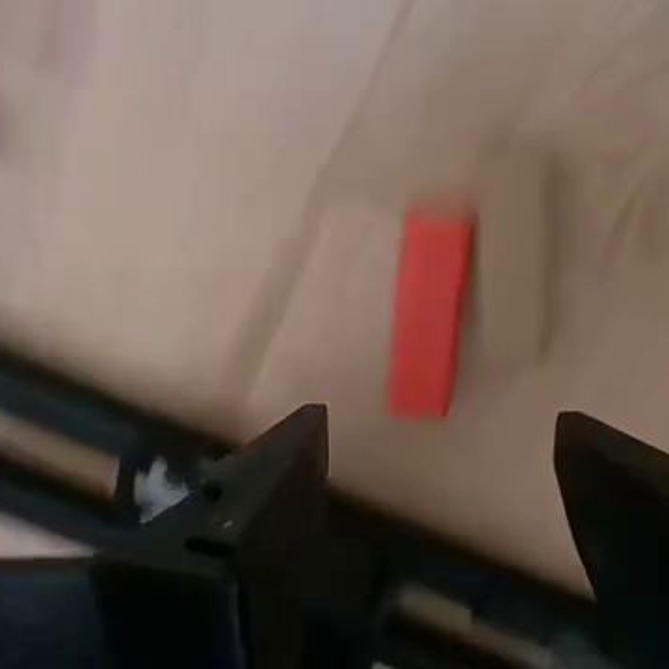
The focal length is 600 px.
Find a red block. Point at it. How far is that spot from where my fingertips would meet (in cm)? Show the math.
Where the fingertips would meet: at (451, 446), depth ~ 11.0 cm
Red block: at (430, 335), depth ~ 20.9 cm
Ahead = object depth - fingertip depth = 20.9 - 11.0 = 9.9 cm
Right of the fingertips ~ 0.2 cm
Down from the fingertips ~ -2.1 cm
Distance = sqrt(ahead**2 + right**2 + down**2) = sqrt(9.9**2 + 0.2**2 + (-2.1)**2) = 10.1 cm
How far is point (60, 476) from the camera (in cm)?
24.8
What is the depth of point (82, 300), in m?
0.232
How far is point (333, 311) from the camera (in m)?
0.225
